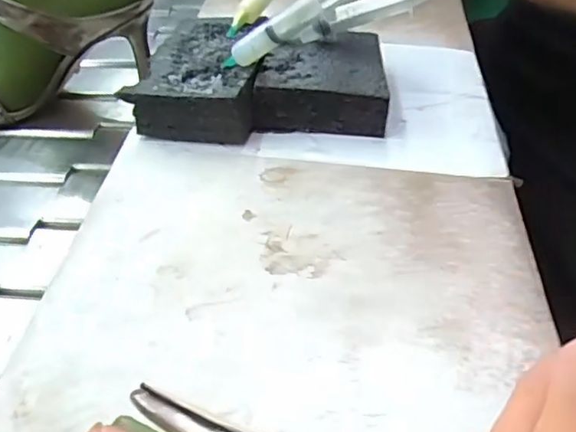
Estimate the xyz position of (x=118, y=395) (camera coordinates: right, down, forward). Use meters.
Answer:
(-0.073, 0.078, 0.249)

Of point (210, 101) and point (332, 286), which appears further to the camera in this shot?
point (210, 101)

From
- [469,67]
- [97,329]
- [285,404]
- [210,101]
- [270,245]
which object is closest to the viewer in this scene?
[285,404]

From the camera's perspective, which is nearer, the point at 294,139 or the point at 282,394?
the point at 282,394

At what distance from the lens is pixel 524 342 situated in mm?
259

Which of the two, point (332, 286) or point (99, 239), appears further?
point (99, 239)

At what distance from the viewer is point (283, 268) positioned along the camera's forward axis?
298mm

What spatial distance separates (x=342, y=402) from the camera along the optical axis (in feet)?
0.792

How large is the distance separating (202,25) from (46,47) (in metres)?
0.143

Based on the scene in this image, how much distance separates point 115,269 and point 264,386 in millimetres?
106

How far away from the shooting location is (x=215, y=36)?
17.39 inches

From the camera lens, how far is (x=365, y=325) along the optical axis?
0.268 m

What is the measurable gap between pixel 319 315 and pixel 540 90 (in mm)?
544

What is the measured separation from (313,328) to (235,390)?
0.151ft

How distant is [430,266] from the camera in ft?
0.969

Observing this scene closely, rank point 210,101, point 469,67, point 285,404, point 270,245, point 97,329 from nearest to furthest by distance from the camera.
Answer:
point 285,404
point 97,329
point 270,245
point 210,101
point 469,67

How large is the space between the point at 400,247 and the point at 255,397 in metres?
0.112

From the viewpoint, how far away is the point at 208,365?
0.259 metres

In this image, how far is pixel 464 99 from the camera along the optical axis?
1.364 ft

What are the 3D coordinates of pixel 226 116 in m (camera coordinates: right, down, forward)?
(-0.039, -0.063, 0.367)

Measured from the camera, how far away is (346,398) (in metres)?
0.243

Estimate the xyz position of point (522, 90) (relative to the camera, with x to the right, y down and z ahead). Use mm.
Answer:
(285, -152, 696)

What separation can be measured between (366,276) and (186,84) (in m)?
0.187
